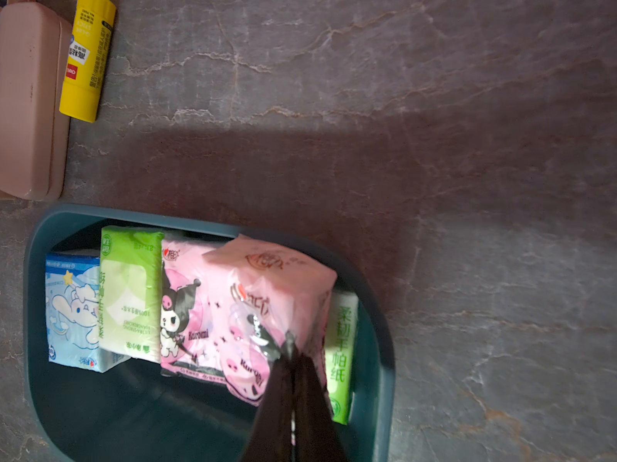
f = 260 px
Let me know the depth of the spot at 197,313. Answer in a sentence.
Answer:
Its depth is about 135mm.
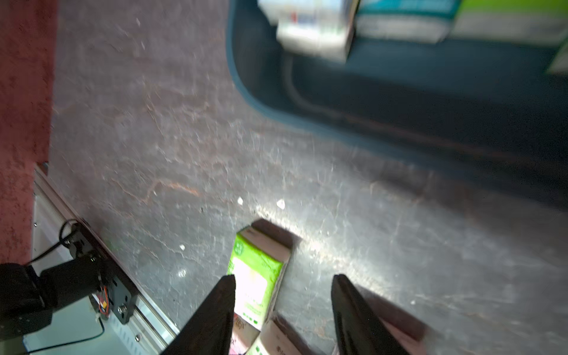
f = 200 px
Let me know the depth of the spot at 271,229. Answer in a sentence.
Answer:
Its depth is about 202mm.
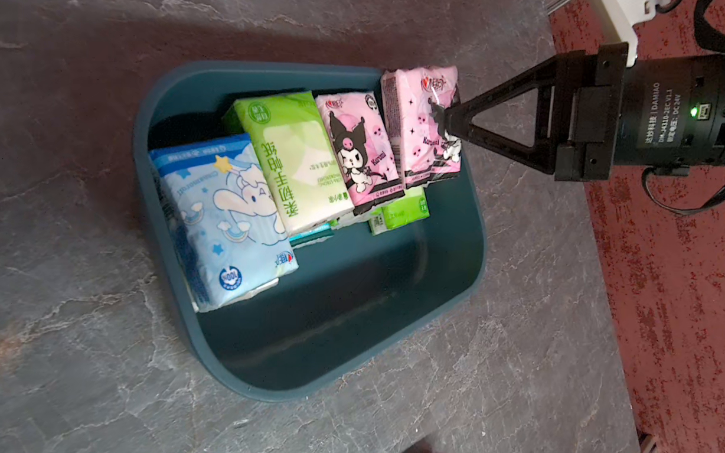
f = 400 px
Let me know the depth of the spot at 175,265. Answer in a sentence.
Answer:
Its depth is about 172mm.
